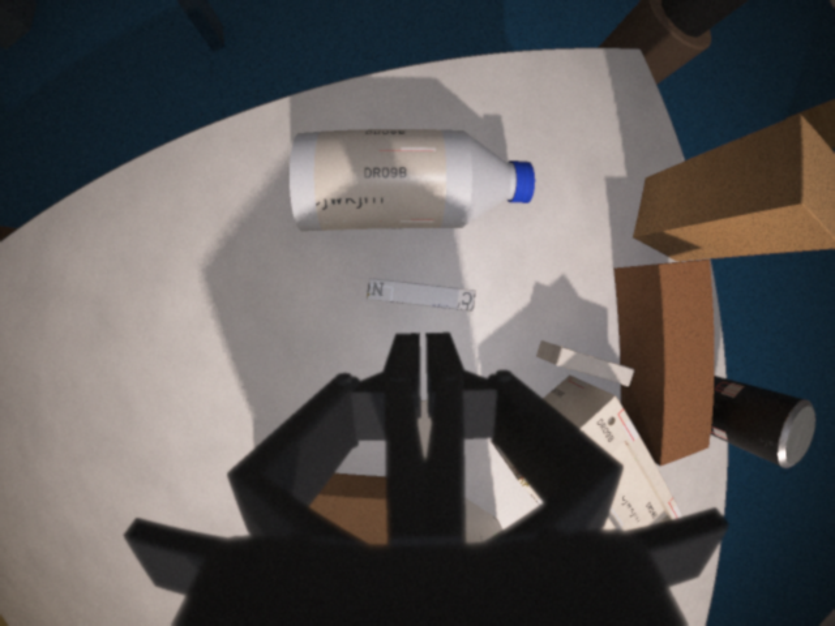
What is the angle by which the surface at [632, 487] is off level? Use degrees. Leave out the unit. 0
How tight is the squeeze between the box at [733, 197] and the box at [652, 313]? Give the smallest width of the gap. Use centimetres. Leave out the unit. 0.9
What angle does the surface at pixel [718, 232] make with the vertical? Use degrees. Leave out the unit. 0
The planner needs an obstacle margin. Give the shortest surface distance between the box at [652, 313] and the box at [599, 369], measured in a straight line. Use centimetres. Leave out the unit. 1.2
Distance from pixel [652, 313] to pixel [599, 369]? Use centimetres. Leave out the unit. 5.8
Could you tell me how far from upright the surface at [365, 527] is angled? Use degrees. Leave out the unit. 90
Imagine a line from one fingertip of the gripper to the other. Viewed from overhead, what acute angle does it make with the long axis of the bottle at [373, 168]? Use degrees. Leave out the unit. 0
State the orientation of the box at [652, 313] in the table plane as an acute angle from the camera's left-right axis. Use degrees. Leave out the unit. 83
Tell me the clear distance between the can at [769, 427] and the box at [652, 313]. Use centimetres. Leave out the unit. 1.2
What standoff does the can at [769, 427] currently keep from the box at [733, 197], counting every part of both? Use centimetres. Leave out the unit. 10.9
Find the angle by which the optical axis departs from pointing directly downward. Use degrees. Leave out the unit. 5
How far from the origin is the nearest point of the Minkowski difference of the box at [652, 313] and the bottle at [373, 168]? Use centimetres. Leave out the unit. 9.8
